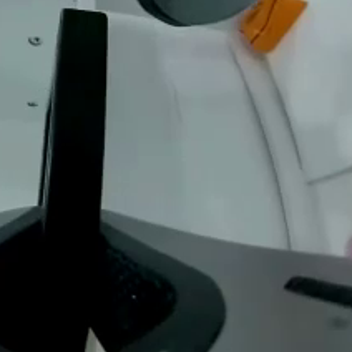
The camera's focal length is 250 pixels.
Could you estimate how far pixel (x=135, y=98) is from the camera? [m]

Maybe 0.455 m.

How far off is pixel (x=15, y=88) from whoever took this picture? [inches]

Maybe 10.1 in.

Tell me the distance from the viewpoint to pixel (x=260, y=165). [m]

Looks like 0.543 m.

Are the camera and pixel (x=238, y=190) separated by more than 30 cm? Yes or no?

Yes.

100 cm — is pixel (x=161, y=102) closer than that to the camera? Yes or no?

Yes.

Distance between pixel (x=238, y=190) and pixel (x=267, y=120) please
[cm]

approx 17.3 cm

